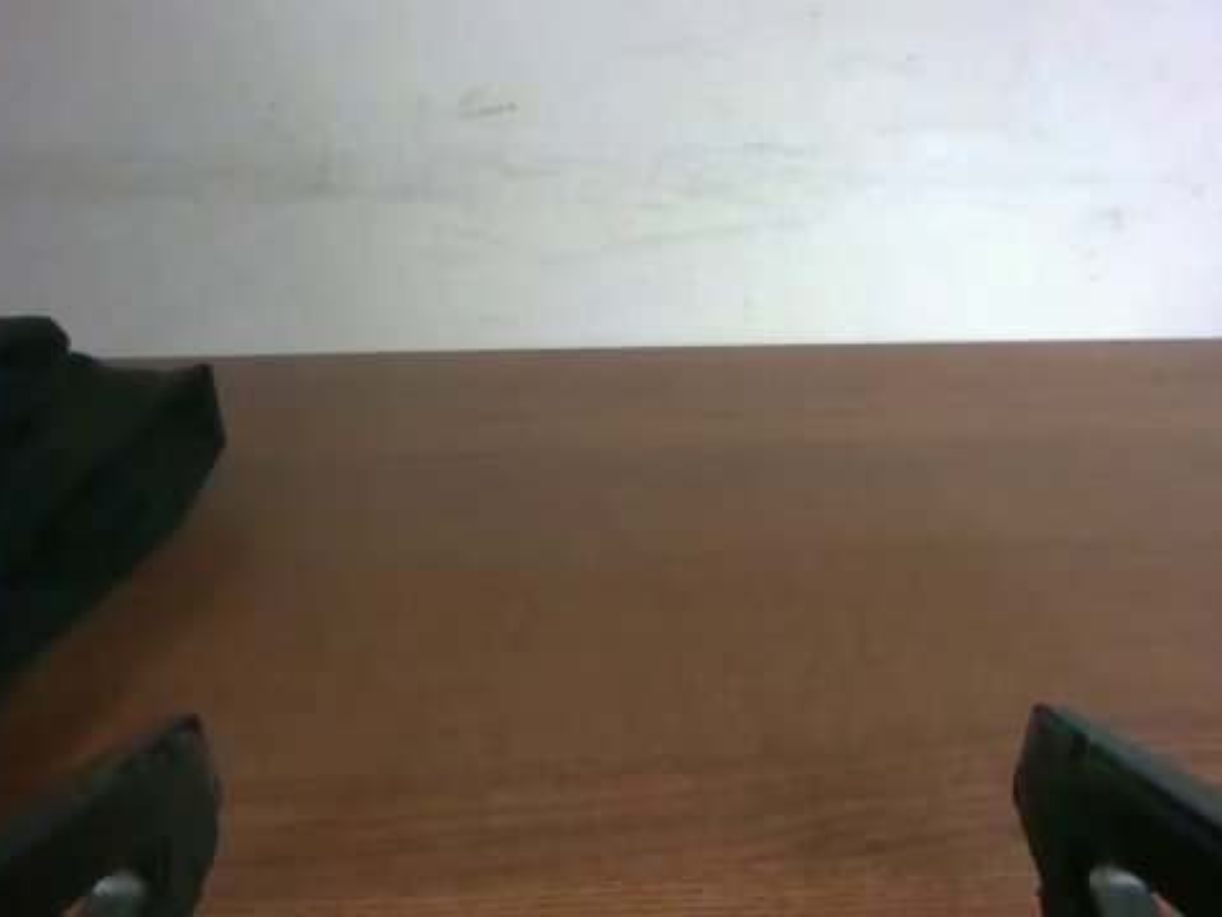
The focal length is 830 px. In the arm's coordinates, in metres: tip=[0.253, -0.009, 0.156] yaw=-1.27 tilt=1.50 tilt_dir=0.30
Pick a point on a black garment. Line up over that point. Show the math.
Black garment: pixel (14, 459)
Spot straight below the gripper: below the image
Gap right in the image: about -0.240 m
Gap up in the image: about 0.215 m
Image right, in the arm's axes = (cos(yaw), sin(yaw)) = (cos(-1.27), sin(-1.27)) = (0.296, -0.955)
Image up, in the arm's axes = (-sin(yaw), cos(yaw)) = (0.955, 0.296)
Move = gap right * image right + gap up * image up = -0.240 * (0.296, -0.955) + 0.215 * (0.955, 0.296) = (0.134, 0.293) m
Target = tip + move = (0.253, -0.009) + (0.134, 0.293) = (0.387, 0.284) m
Length of the move = sqrt(0.134^2 + 0.293^2) = 0.322 m
Lined up already (within 0.02 m)? 0.322 >= 0.02, so no
